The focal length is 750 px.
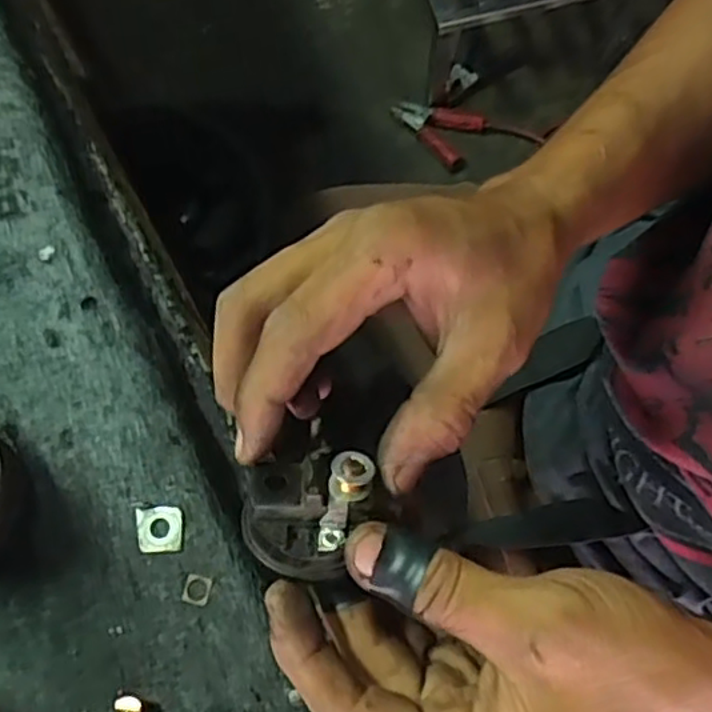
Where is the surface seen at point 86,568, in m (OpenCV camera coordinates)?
(-0.110, 0.086, 0.302)

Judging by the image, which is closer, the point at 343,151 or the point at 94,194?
the point at 94,194

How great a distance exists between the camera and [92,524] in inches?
12.07

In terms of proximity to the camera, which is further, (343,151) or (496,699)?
(343,151)

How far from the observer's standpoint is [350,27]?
146.7 centimetres

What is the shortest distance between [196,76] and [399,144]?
1.272ft

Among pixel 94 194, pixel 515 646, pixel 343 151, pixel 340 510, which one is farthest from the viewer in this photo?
pixel 343 151

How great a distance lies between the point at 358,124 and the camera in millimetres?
1373

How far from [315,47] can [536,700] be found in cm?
140.8

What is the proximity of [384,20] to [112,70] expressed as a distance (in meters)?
0.52

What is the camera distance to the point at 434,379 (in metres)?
0.26

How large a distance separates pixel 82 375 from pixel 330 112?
114.9 centimetres

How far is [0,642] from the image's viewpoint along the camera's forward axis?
0.957 ft

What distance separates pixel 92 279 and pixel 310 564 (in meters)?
0.17

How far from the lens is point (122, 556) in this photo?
0.989 ft

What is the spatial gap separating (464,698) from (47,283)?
245mm

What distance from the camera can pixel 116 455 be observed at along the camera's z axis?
1.030 ft

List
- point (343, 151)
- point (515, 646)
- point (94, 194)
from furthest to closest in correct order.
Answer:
point (343, 151) > point (94, 194) > point (515, 646)

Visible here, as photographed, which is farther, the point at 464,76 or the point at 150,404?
the point at 464,76

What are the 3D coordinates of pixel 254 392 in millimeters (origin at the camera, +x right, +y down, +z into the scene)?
(-34, 12, 247)

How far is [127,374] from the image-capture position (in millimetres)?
324

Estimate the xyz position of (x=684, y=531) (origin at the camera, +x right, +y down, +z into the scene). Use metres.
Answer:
(0.179, 0.096, 0.412)

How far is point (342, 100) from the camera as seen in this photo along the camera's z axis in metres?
1.39
